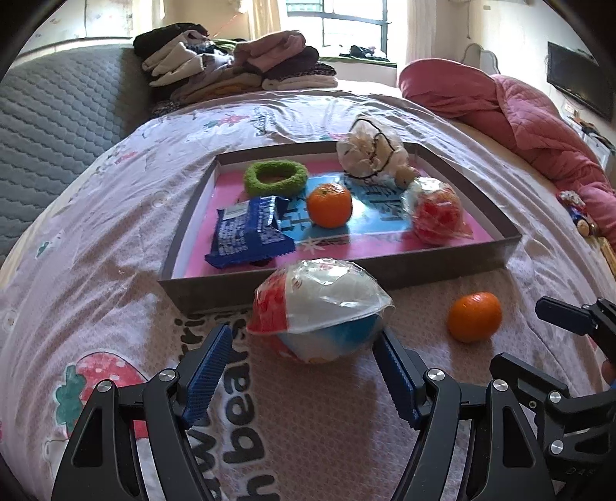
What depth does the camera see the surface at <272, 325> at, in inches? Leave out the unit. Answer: 3.9
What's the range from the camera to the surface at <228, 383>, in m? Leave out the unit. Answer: 0.119
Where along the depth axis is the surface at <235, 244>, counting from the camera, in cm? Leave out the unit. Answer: 16.6
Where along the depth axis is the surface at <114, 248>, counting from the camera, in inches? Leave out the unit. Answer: 7.9
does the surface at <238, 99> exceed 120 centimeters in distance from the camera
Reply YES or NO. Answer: NO
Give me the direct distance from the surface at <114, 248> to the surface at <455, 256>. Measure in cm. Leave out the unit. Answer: 32.2
